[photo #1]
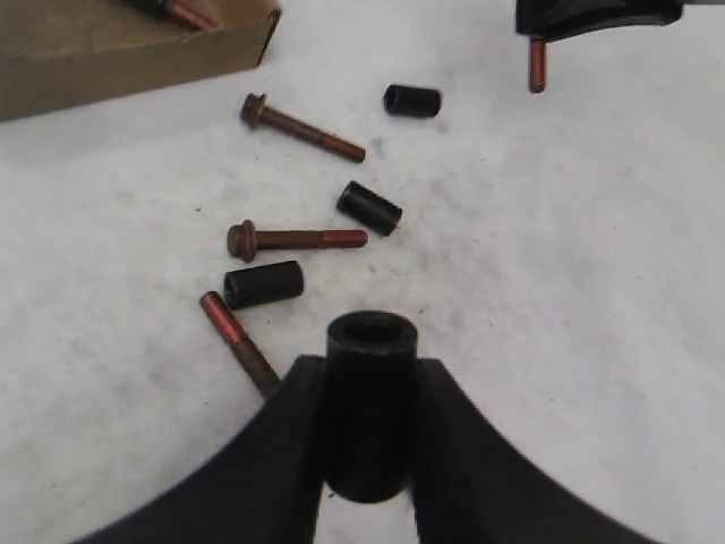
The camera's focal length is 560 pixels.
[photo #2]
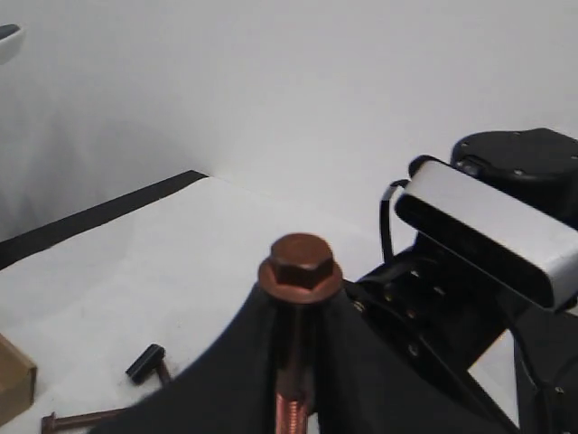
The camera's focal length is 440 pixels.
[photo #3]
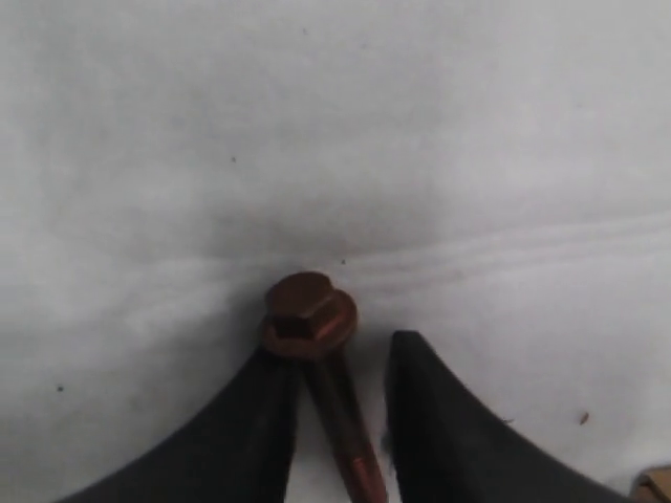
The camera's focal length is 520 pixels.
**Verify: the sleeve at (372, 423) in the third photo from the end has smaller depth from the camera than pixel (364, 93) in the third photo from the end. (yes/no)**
Yes.

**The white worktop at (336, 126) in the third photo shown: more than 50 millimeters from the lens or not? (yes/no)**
Yes.

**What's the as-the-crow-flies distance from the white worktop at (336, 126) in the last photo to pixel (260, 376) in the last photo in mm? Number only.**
49

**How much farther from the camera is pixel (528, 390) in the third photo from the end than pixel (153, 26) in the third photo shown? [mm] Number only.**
214

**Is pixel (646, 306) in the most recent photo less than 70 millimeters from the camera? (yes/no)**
No.

